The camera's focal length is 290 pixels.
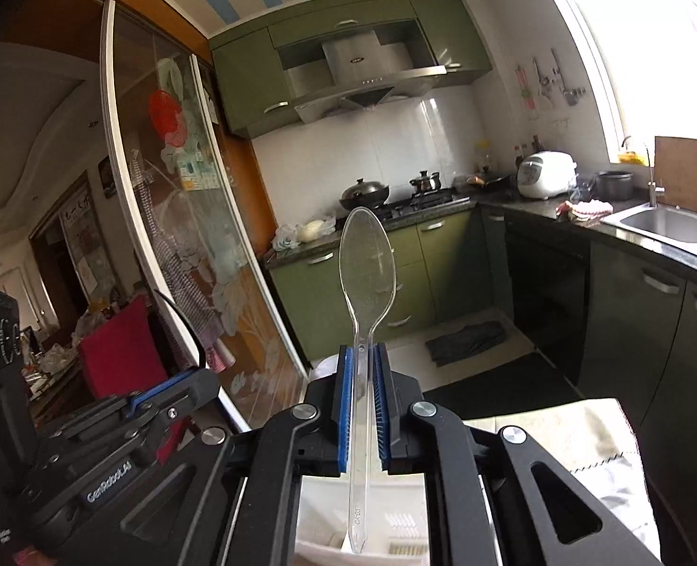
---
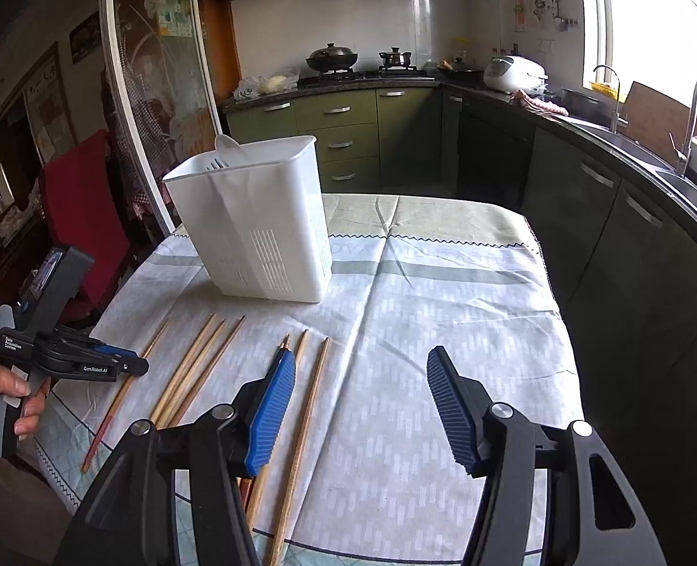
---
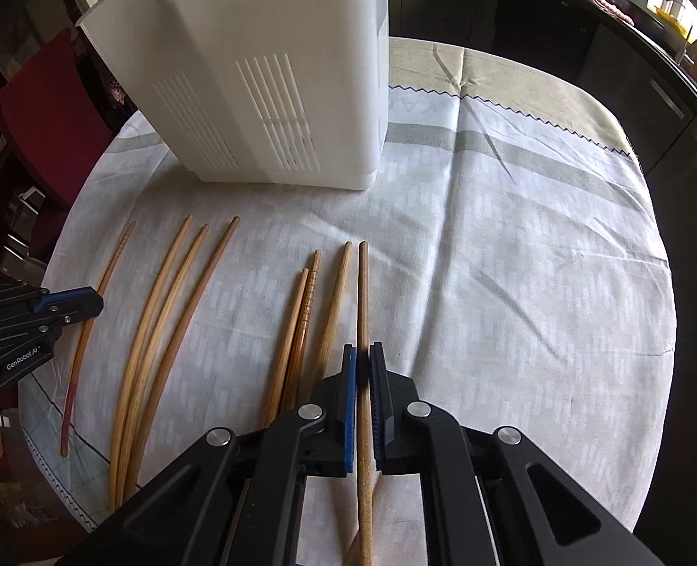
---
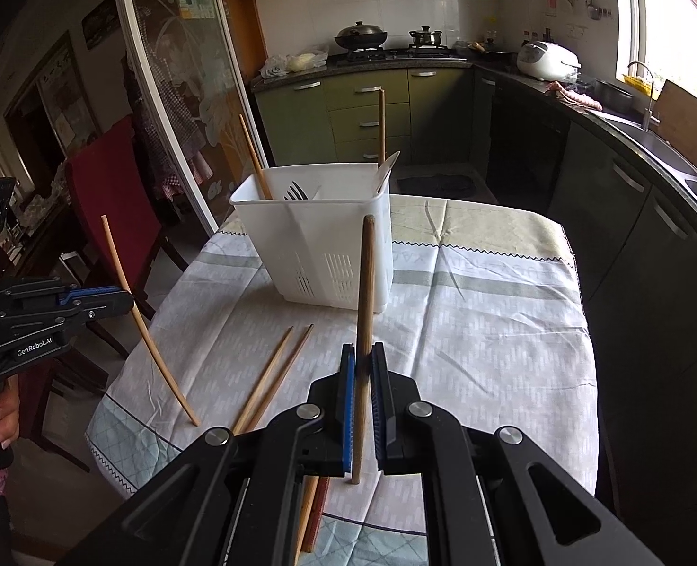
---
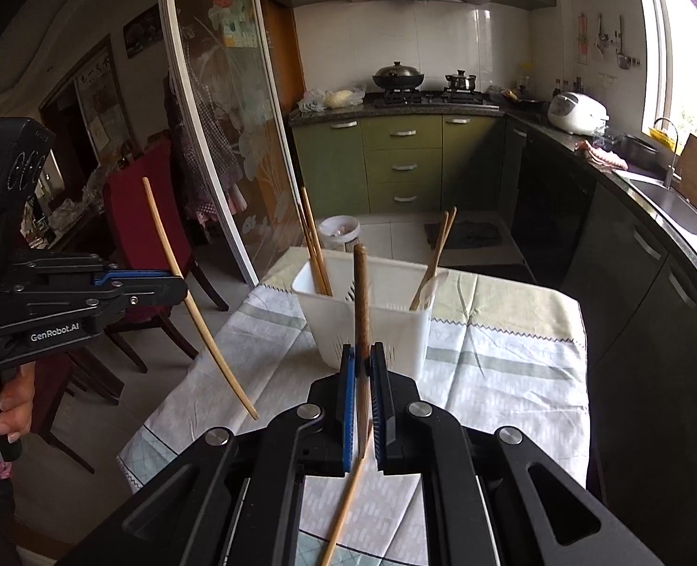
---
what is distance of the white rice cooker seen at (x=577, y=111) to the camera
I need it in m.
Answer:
0.85 meters
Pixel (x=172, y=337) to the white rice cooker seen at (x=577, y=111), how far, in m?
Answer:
2.10 meters
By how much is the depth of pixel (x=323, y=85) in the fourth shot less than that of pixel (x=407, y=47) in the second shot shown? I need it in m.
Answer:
0.23 meters
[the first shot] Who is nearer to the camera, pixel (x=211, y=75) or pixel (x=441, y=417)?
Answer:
Pixel (x=441, y=417)
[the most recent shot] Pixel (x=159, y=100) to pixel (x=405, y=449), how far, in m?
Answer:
2.97 meters
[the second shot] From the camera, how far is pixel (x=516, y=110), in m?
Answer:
0.79 meters
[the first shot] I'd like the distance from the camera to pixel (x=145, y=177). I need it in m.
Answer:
0.74 meters
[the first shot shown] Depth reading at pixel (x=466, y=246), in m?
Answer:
1.59 meters
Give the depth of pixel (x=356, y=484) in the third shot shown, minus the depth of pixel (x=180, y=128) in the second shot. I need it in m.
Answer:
-0.84 meters
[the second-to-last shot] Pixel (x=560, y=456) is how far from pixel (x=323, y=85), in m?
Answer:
1.74 meters
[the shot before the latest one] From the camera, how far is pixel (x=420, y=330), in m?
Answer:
0.31 meters
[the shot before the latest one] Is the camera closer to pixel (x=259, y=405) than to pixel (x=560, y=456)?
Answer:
No
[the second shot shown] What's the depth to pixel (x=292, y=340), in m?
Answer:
0.27 meters
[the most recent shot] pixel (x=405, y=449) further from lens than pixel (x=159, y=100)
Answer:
No
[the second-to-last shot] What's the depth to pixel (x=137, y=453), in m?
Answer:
0.24 meters
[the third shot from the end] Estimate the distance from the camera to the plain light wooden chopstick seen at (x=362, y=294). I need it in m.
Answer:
0.15 meters
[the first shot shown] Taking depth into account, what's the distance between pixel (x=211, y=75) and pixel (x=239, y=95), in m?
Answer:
0.30 meters
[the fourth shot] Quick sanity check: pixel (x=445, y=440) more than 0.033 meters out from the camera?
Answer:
Yes
